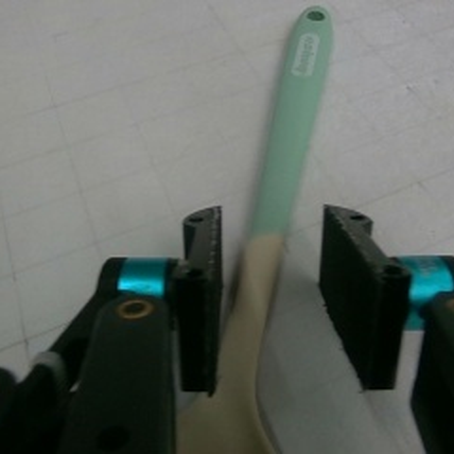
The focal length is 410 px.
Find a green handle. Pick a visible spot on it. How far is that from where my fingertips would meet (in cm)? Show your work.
Where the fingertips would meet: at (262, 250), depth: about 11.2 cm
Green handle: at (301, 82), depth: about 14.9 cm
Forward = object depth - fingertip depth = 14.9 - 11.2 = 3.7 cm
Right of the fingertips: about 1.7 cm
Down from the fingertips: about -5.9 cm
Straight-line distance = sqrt(forward^2 + right^2 + down^2) = sqrt(3.7^2 + 1.7^2 + (-5.9)^2) = 7.2 cm
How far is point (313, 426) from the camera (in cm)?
9.4
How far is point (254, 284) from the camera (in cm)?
10.9
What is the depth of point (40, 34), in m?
0.17
